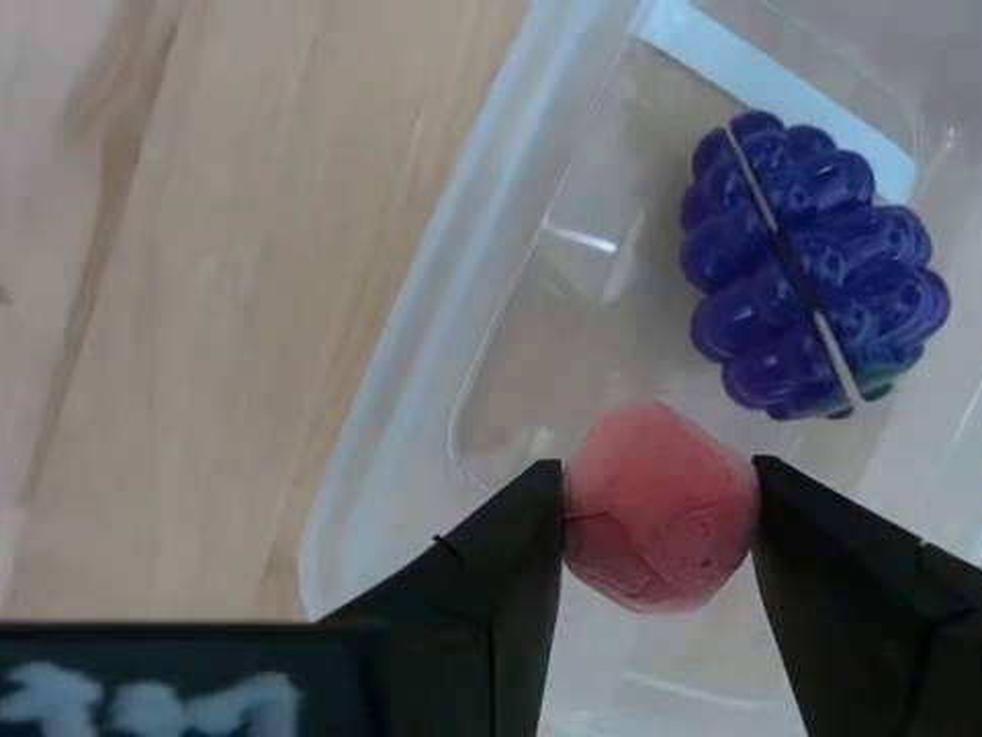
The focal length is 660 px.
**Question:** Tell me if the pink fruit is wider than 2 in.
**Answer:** no

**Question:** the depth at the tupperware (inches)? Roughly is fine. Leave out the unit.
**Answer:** 6

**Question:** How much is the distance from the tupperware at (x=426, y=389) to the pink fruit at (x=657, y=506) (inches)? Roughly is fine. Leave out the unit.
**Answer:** 3

